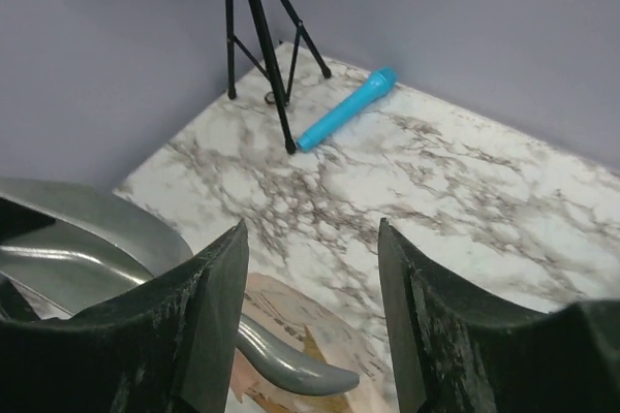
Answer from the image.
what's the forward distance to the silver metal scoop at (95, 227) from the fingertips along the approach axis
2.3 cm.
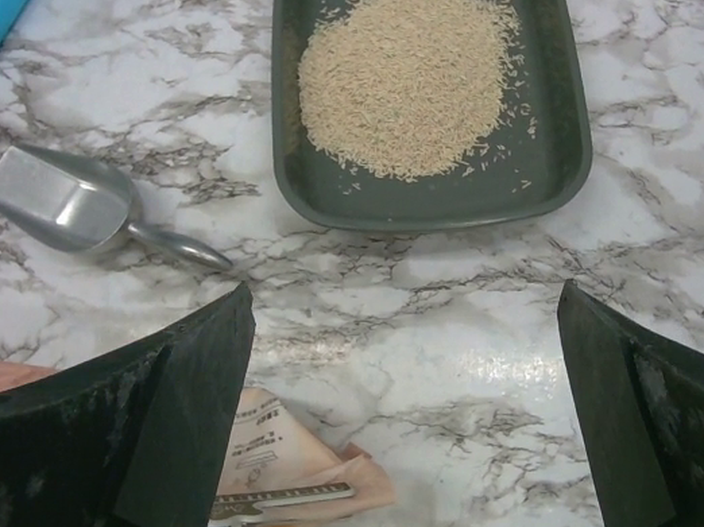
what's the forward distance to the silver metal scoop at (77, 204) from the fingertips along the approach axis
24.3 cm.
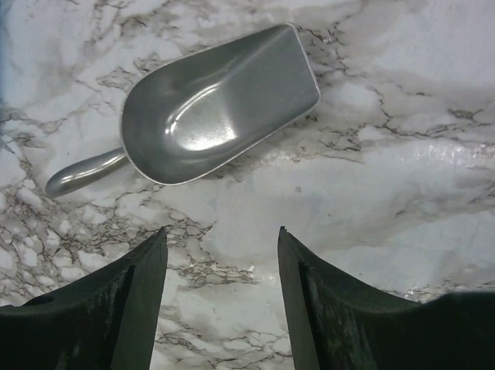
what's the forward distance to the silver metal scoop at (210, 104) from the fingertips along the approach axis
13.3 cm.
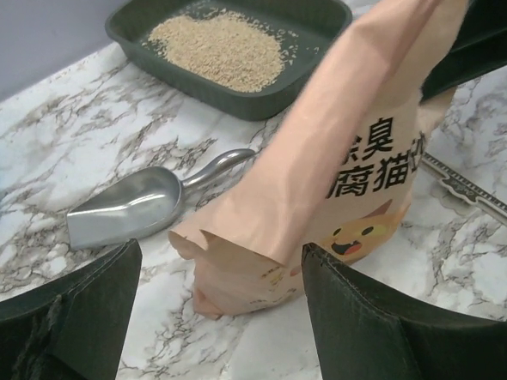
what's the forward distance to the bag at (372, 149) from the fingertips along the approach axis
7.2 cm.
